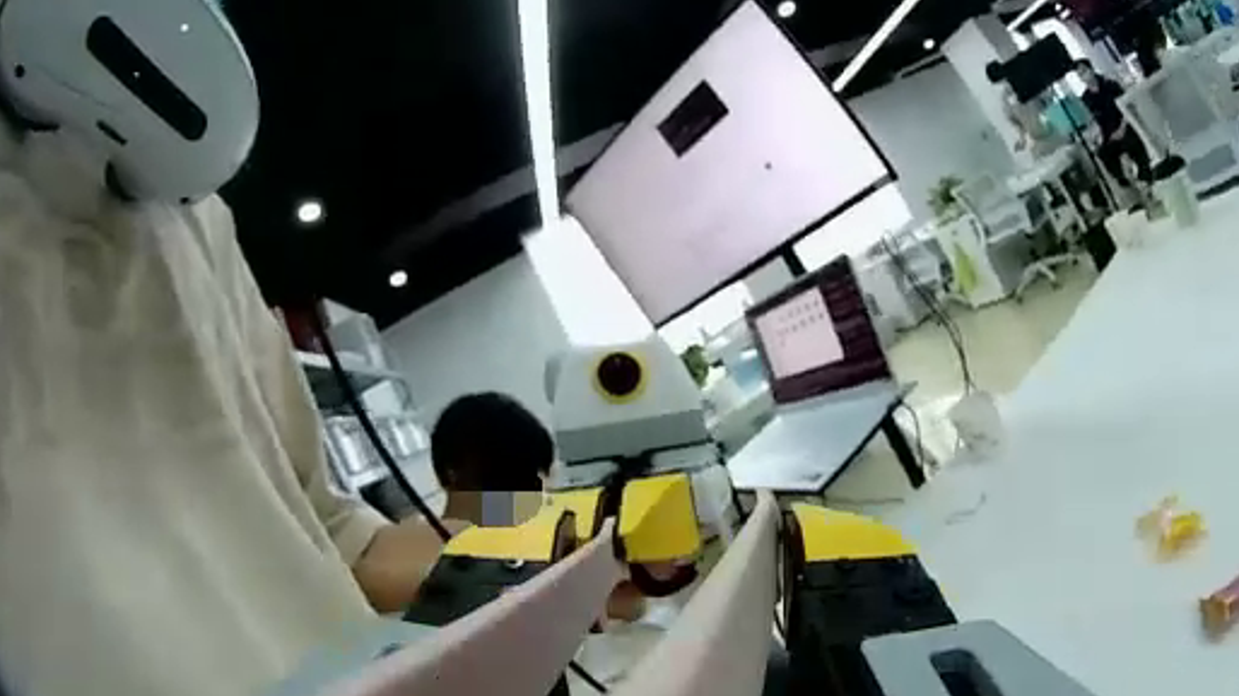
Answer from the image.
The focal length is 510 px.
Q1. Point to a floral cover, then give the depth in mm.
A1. Floral cover not visible.

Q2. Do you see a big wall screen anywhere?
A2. Yes.

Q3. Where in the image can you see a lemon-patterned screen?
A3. No lemon-patterned screen visible.

